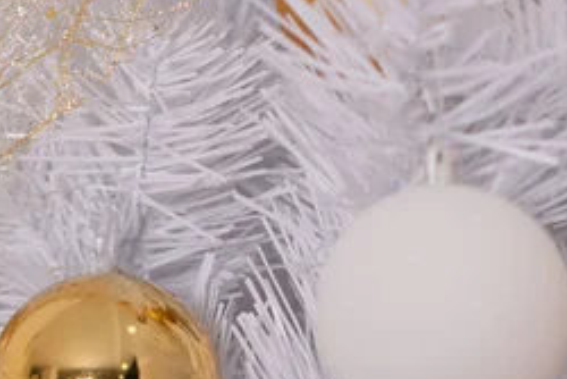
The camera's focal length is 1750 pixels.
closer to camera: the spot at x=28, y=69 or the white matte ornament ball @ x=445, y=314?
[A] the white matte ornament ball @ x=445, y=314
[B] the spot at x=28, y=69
[A] the white matte ornament ball @ x=445, y=314
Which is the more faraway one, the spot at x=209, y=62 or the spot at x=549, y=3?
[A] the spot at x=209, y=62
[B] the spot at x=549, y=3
[A] the spot at x=209, y=62
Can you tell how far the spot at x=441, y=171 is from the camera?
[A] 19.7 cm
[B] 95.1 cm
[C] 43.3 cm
[C] 43.3 cm
